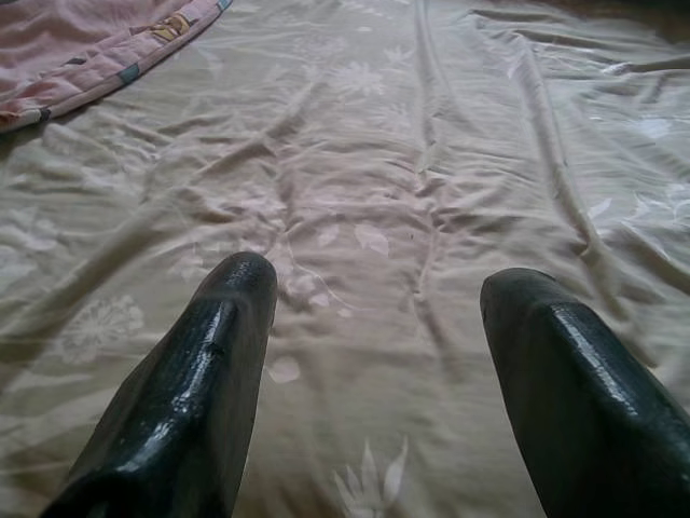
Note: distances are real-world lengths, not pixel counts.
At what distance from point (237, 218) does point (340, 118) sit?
20.3cm

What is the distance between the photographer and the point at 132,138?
48.0 cm

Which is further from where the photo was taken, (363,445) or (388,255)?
(388,255)

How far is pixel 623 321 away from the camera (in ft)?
1.112

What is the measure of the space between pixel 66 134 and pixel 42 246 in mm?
172

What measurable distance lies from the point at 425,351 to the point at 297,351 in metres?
0.094

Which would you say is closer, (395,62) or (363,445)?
(363,445)

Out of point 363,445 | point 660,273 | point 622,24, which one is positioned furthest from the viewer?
point 622,24

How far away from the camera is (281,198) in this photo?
0.426 meters

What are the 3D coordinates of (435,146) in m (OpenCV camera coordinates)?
(0.101, -0.127, 0.495)

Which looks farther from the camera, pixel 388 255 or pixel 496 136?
pixel 496 136

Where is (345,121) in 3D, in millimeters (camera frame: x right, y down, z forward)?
(-1, -164, 523)

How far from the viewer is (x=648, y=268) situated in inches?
14.55

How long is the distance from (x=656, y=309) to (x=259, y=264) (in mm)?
370

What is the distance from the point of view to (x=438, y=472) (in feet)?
0.879

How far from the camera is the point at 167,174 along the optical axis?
44.3cm

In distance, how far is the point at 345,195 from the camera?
0.431 metres

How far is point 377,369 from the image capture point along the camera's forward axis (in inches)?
12.12

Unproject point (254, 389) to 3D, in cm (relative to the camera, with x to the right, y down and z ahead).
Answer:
(-1.8, 2.6, 8.7)

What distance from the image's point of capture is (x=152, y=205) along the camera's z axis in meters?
0.407

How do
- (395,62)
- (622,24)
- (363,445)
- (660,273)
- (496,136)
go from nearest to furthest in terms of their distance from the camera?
(363,445) < (660,273) < (496,136) < (395,62) < (622,24)

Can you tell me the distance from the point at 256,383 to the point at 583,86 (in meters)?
0.678

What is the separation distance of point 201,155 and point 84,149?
124 mm
